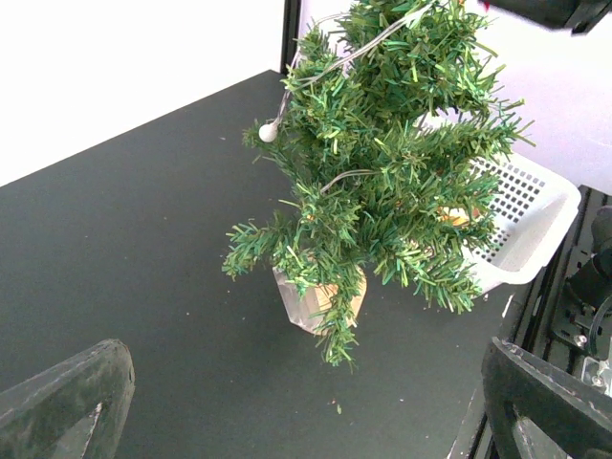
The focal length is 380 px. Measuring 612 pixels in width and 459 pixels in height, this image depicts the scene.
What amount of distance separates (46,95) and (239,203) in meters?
0.33

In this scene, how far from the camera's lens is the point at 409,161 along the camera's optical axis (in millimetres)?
214

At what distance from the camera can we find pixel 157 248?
516mm

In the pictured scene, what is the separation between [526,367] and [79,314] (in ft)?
1.58

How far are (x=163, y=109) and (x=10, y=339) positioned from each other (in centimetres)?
49.9

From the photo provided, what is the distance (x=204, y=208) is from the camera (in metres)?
0.58

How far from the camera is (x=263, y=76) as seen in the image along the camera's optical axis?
91.7 cm

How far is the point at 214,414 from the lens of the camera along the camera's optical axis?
0.38 metres

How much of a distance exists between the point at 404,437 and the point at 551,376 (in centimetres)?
36.5

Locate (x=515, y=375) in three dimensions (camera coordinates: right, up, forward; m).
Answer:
(0.045, -0.031, 0.079)

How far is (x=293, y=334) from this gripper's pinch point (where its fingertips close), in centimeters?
36.6

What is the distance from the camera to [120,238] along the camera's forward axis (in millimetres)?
521

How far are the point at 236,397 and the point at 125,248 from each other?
10.18 inches

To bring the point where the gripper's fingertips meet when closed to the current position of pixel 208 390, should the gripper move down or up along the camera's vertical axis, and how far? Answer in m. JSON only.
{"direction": "down", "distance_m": 0.134}

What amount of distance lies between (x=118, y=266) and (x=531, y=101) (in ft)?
2.54

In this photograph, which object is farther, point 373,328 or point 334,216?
point 373,328

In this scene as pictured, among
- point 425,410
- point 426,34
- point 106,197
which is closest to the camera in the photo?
point 426,34

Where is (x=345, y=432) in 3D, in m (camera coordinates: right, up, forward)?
(0.039, -0.204, 0.380)

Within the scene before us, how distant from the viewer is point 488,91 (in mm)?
230

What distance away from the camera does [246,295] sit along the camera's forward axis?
0.48 meters

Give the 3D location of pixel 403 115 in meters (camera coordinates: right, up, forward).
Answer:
(0.068, 0.083, 0.267)

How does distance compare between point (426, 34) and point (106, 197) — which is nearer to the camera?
point (426, 34)

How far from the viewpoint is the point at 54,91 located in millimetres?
563

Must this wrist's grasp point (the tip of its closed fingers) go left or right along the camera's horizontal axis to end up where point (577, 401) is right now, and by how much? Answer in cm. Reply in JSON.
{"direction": "right", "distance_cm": 4.5}

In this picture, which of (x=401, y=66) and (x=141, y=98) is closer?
(x=401, y=66)

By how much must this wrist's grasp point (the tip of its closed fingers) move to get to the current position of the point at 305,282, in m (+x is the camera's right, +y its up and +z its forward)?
(-0.002, -0.003, 0.173)

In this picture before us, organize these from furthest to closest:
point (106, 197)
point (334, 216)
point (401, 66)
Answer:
1. point (106, 197)
2. point (334, 216)
3. point (401, 66)
